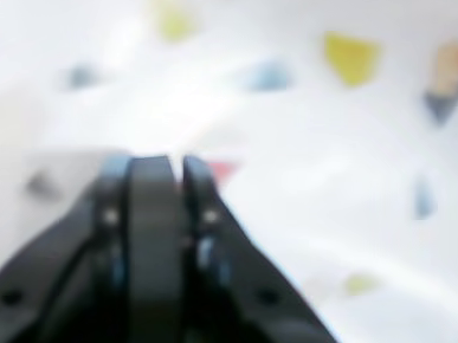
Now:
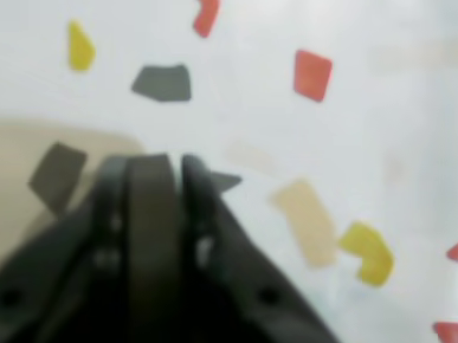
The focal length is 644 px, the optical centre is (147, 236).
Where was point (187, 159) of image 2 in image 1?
moved
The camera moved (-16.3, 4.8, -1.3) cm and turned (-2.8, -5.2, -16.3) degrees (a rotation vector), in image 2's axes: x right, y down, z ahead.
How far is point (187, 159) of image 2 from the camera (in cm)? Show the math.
Match in image 1: it moved, so can't triangulate
Estimated depth ≈ 11.4 cm
